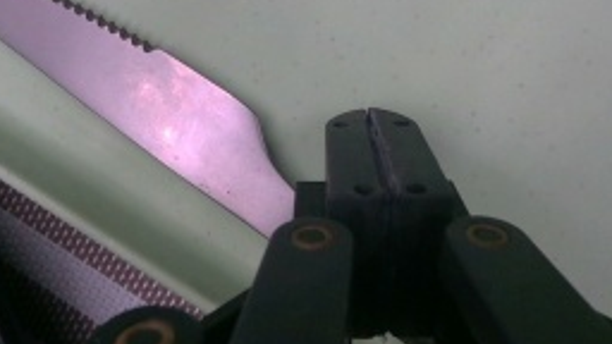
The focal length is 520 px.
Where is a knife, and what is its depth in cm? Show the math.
Location: (166, 106)
Endpoints: (75, 95), (122, 29)
Span in pixels = sqrt((122 - 75)^2 + (95 - 29)^2) = 81 px
Actual span ≈ 2.0 cm
Distance = focal length * actual span / span in pixels = 520 * 2.0 / 81 = 12.8 cm
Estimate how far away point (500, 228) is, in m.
0.068
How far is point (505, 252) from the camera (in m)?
0.063
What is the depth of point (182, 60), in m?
0.121
